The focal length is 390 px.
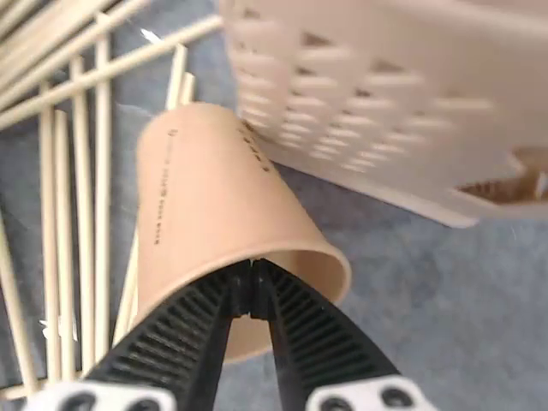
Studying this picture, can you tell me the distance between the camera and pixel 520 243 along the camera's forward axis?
217 mm

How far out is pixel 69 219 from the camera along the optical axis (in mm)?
199

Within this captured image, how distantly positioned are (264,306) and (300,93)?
0.066 meters

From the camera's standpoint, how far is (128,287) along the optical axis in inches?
7.57

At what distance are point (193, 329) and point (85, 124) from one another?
15.2 centimetres

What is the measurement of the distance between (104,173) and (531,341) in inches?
9.71

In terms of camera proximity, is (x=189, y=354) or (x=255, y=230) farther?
(x=255, y=230)

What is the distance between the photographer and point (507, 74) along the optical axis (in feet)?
0.233

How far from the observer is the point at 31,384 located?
0.191m

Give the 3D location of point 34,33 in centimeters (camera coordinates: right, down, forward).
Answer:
(-12.9, -8.9, 20.0)

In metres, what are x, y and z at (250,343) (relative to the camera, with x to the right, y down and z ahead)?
(-0.013, 0.057, 0.161)

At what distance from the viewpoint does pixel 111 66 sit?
0.202 m

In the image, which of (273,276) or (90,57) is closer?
(273,276)

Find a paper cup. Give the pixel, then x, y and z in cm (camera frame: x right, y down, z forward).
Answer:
(214, 205), at (-2.2, 0.0, 12.7)

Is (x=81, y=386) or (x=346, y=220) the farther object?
(x=346, y=220)

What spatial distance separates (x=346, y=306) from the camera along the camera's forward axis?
0.208 metres

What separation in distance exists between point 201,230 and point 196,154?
1.67 inches

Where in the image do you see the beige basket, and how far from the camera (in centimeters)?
(384,103), 10.0 centimeters

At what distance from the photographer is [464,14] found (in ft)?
0.204
